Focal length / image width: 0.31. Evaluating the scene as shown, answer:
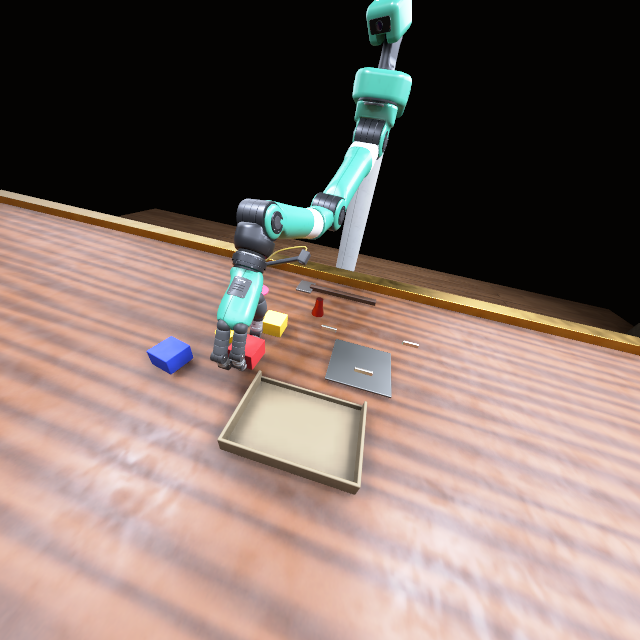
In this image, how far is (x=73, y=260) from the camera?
752 mm

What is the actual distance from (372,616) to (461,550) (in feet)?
0.483

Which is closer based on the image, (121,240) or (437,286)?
(121,240)

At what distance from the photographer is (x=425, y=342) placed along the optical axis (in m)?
0.664

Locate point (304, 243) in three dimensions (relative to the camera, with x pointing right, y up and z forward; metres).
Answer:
(-0.273, 1.349, 3.966)

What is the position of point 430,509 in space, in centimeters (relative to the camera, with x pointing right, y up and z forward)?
(16.8, -28.8, 34.1)

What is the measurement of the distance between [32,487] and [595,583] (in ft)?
2.506

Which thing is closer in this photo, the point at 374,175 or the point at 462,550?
the point at 462,550

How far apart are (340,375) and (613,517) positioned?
49.6cm

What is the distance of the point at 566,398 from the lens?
1.848ft

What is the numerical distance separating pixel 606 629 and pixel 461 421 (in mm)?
260

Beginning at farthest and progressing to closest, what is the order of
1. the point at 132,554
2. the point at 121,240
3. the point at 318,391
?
the point at 121,240, the point at 318,391, the point at 132,554

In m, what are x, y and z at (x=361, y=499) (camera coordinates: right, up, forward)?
(0.063, -0.271, 0.339)

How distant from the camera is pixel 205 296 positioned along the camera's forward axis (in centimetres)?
69.4

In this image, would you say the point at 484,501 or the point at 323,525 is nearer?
the point at 323,525

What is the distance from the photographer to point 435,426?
0.452 m

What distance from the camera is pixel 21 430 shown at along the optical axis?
1.145 ft

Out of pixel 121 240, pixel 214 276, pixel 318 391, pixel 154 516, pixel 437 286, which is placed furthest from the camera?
pixel 437 286

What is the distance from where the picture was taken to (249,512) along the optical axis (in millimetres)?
310

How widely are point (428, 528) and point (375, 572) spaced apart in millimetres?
97

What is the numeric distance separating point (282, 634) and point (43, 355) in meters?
0.623

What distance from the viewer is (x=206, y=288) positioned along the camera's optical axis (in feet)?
2.393

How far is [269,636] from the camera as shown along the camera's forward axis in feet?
0.770
